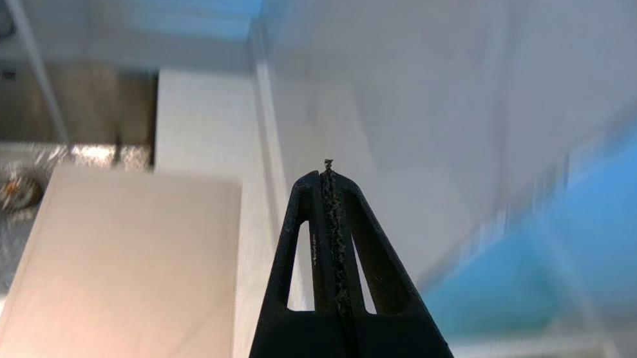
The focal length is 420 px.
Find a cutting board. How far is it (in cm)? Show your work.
Location: (111, 348)
Endpoints: (9, 292), (233, 306)
Apparent size = √((233 - 9)² + (306 - 292)²) = 224 px
Actual size ≈ 25.3 cm
Distance from the camera = focal length × actual size / apparent size = 420 × 25.3 / 224 = 47.4 cm
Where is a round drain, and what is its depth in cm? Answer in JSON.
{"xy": [13, 189], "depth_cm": 75.1}
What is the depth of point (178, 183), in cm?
58.6
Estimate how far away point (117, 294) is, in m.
0.488
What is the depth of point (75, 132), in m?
0.793
